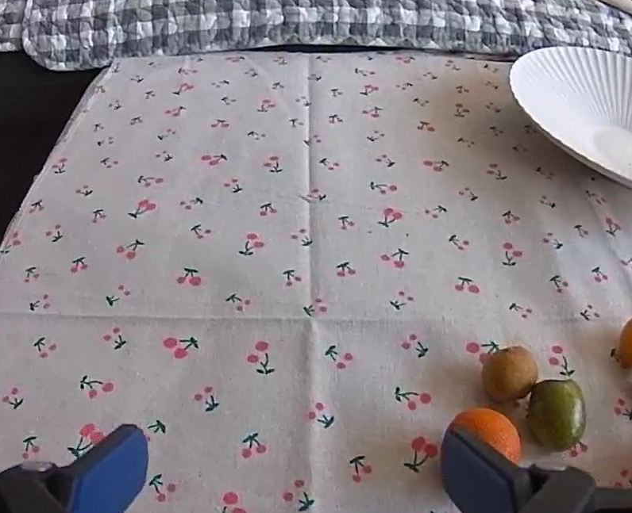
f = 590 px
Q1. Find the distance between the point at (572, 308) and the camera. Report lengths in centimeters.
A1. 30.9 cm, roughly.

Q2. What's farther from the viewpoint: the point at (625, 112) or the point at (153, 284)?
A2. The point at (625, 112), by depth.

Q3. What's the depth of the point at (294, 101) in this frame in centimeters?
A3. Close to 45.9 cm.

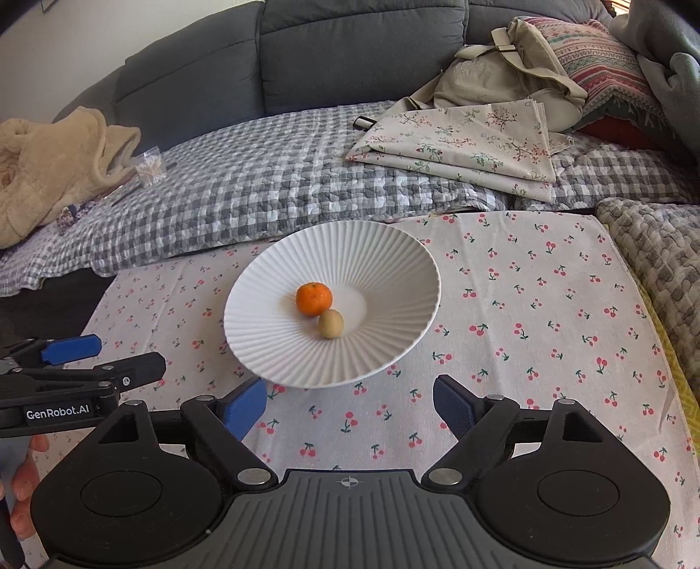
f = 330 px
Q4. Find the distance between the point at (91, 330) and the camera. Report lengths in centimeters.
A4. 40.8 cm, roughly.

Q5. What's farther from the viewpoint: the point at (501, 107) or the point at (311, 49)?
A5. The point at (311, 49), by depth.

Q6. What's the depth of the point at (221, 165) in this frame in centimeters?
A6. Close to 54.8 cm.

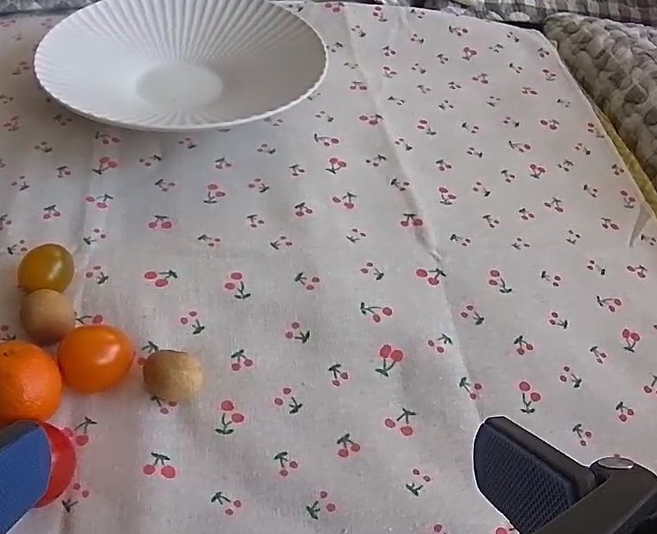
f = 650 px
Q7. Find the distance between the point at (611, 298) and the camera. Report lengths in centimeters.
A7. 38.5 cm, roughly.

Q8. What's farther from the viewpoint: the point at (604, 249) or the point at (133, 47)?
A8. The point at (133, 47), by depth.

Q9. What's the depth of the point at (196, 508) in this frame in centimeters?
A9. Close to 26.2 cm.

